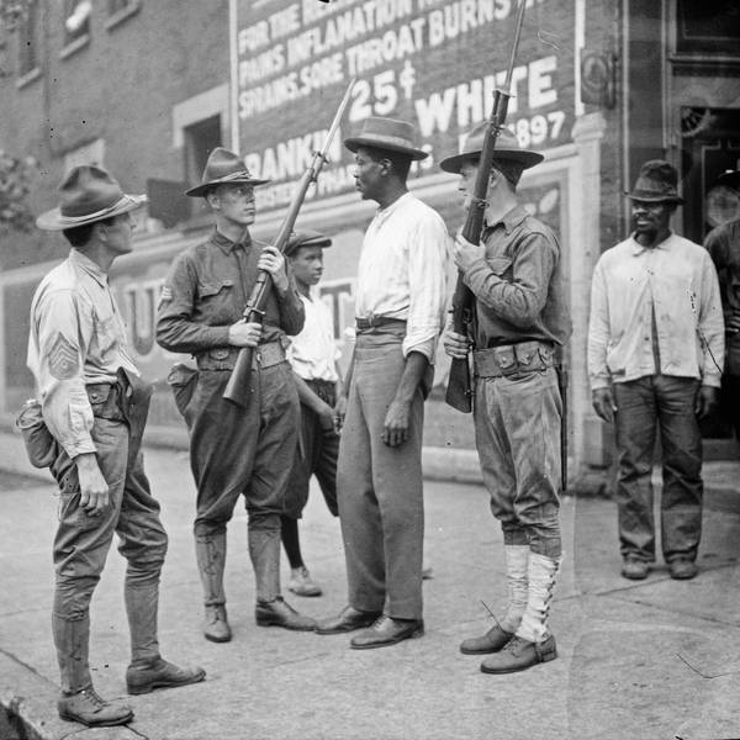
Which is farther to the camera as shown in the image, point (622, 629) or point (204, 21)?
point (204, 21)

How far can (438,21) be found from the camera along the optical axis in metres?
7.66

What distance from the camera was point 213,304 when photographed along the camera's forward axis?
4312 millimetres

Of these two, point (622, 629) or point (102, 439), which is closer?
point (102, 439)

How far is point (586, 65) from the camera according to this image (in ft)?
22.1

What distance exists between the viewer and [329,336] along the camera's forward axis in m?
5.42

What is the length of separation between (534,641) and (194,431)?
1.65 meters

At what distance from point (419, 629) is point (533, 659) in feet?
1.96

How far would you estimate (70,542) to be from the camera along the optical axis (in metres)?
3.34

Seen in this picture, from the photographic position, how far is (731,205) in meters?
6.06

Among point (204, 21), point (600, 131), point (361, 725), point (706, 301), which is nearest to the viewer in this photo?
point (361, 725)

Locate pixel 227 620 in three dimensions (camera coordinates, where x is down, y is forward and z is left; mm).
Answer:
(1062, 4348, 603)

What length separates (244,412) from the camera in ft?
14.1

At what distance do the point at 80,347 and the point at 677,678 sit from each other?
2.26 meters

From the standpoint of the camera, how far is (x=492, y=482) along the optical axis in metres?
3.89

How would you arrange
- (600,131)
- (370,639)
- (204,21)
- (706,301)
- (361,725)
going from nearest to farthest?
(361,725), (370,639), (706,301), (600,131), (204,21)

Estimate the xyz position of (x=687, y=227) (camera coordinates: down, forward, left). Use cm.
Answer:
(-93, 668, -206)

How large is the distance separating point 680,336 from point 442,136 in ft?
11.3

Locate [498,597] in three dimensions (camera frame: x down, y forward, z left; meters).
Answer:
(1.03, 4.64, -0.58)

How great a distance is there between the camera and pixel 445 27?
7.63 metres

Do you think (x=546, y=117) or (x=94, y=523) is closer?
(x=94, y=523)

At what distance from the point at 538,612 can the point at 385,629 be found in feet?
2.12

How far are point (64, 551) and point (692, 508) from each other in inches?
124
